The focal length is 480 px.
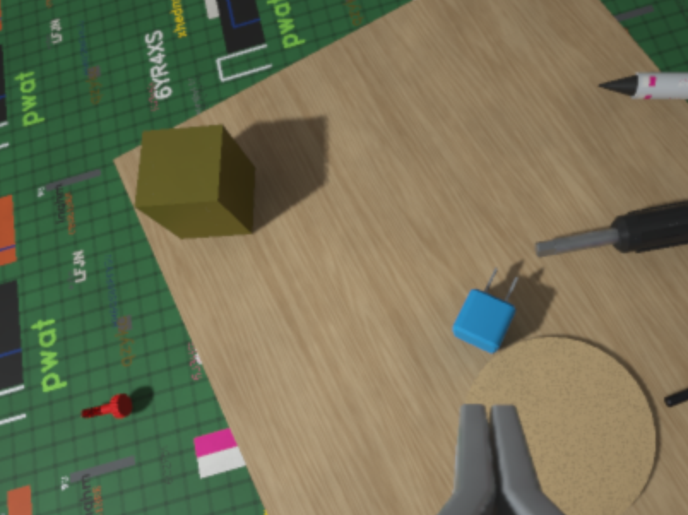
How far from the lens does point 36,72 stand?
1.360 ft

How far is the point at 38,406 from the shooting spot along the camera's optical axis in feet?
1.05

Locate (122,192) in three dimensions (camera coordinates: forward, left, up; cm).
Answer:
(36.2, 14.8, 4.2)

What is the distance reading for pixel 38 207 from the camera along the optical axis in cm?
37.2

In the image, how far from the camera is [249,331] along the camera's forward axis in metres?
0.31

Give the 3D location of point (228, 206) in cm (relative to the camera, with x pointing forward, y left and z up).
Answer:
(29.8, 6.4, 2.8)

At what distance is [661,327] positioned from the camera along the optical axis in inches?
9.94

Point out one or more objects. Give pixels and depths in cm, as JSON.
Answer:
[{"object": "bolt", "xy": [117, 408], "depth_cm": 29.4}, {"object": "screwdriver", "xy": [651, 228], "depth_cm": 25.1}, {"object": "block", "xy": [195, 182], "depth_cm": 29.2}, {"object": "coaster", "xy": [575, 423], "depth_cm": 24.2}, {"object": "charger", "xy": [485, 319], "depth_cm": 25.1}]

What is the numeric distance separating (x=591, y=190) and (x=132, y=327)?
0.988ft

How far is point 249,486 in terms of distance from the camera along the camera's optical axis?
0.28m

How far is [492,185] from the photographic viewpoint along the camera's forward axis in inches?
11.98

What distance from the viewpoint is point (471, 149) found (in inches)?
12.44

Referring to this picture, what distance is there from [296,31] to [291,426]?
279 mm
